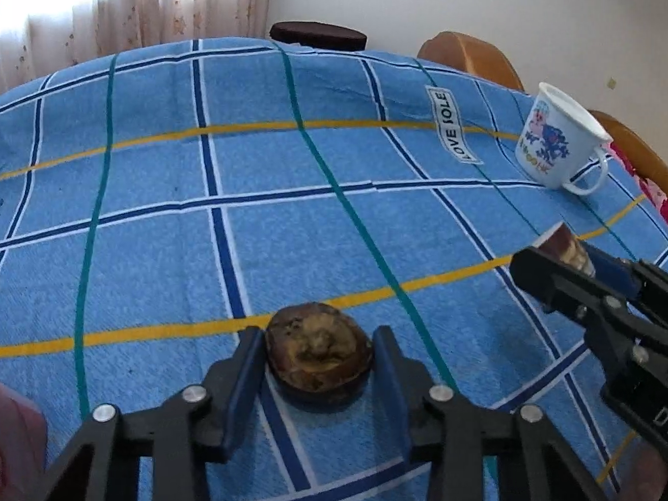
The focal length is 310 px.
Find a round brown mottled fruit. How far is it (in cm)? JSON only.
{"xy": [319, 354], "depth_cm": 10.1}
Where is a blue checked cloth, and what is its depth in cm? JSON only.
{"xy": [155, 207], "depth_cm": 16.4}
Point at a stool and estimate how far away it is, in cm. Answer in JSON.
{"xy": [319, 35], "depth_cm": 147.8}
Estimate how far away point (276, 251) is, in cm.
15.7
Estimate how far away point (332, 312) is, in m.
0.114
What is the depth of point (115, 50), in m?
0.805
